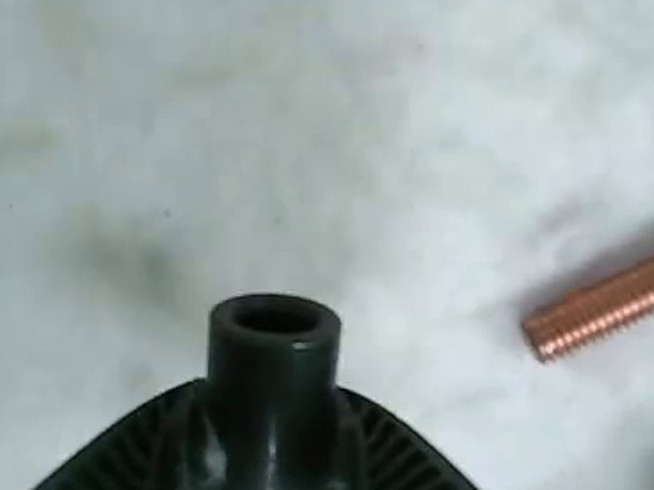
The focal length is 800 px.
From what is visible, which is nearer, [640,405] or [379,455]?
[379,455]

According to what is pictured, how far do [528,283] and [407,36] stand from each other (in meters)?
0.048

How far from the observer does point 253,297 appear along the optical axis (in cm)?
12.8

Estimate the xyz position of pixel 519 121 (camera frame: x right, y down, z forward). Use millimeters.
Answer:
(32, -21, 138)

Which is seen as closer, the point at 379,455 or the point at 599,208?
the point at 379,455

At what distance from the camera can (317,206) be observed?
0.137m

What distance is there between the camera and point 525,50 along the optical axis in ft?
0.446

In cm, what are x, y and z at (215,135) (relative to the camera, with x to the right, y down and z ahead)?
(-1.8, -1.8, 13.3)

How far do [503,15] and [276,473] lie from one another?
81mm

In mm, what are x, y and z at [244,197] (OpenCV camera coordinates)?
(-14, -8, 136)

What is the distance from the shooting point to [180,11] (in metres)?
0.129

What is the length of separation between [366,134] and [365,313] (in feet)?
0.104

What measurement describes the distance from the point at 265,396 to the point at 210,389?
0.010 metres

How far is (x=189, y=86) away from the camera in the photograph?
0.131 m

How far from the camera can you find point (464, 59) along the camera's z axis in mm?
135

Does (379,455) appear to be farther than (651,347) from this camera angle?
No

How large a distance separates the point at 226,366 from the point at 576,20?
8.0cm

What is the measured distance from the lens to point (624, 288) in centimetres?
14.5

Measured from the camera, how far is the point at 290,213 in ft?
0.450

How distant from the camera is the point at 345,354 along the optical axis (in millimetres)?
144

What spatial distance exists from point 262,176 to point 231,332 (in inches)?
1.27
